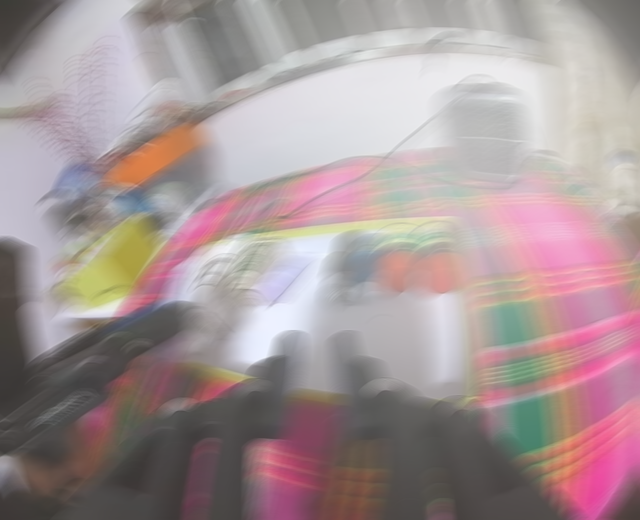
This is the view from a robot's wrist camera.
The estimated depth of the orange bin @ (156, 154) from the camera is 43.1 cm.
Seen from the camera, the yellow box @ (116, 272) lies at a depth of 33.2 cm.
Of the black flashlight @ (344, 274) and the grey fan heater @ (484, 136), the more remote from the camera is the grey fan heater.
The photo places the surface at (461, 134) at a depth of 23.2 cm.
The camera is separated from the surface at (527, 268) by 15.8 cm.
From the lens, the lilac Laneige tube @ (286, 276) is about 21.4 cm away.
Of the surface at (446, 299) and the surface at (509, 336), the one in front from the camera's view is the surface at (509, 336).
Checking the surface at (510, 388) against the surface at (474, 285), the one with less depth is the surface at (510, 388).
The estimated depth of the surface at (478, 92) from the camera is 18.3 cm.
